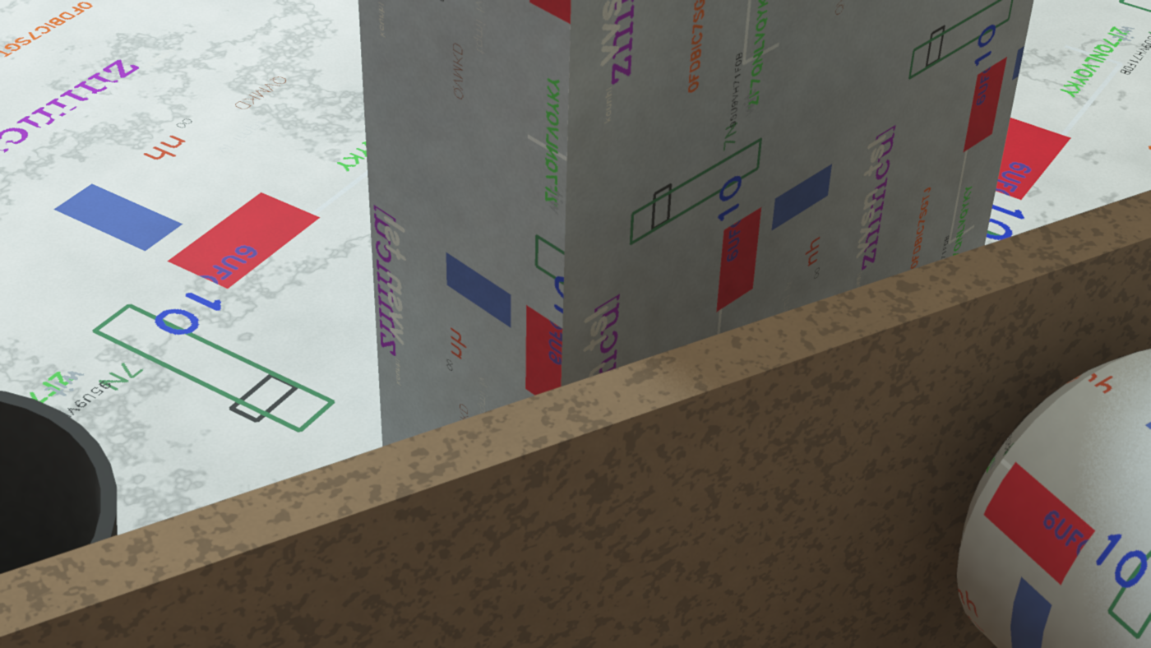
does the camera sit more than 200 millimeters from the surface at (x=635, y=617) yes
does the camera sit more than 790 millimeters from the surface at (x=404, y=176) no
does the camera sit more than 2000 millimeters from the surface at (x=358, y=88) no
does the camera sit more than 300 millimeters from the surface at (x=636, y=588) yes
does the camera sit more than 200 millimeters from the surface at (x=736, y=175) yes
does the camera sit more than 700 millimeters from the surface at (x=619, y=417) no
